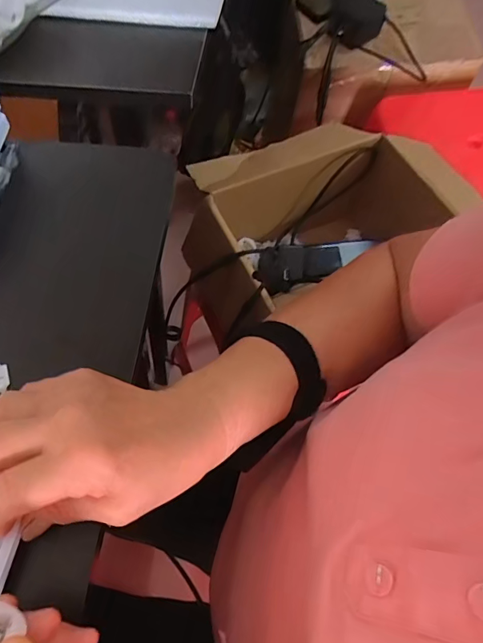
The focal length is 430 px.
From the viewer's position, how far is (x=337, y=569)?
198 mm

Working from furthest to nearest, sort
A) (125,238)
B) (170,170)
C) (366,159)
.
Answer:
(366,159)
(125,238)
(170,170)

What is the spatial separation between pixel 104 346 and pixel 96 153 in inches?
9.44

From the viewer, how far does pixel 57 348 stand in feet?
1.715

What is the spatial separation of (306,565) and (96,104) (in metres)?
0.442

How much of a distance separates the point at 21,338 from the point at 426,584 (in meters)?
0.491

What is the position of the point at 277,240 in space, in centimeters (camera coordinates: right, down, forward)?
(4.7, -12.5, 76.8)

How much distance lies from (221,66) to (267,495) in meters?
1.152

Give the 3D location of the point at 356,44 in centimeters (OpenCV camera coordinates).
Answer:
(20.6, -53.4, 100.2)

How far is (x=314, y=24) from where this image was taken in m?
0.983

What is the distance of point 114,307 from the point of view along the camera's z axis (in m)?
0.522

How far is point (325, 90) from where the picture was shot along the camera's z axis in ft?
3.197

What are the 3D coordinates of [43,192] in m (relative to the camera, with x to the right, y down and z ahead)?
(-0.205, -0.127, 0.425)

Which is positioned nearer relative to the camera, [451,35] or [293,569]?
[293,569]

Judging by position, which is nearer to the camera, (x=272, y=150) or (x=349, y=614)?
(x=349, y=614)

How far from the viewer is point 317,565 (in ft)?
0.694

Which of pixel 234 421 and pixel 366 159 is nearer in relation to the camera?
pixel 234 421

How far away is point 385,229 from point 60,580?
0.727 m

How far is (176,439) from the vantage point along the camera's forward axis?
216 mm

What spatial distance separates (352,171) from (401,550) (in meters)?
0.619

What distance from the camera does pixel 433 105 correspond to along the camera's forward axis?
0.991 metres

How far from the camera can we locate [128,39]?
1.683 feet

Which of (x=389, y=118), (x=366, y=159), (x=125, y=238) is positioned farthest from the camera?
(x=389, y=118)
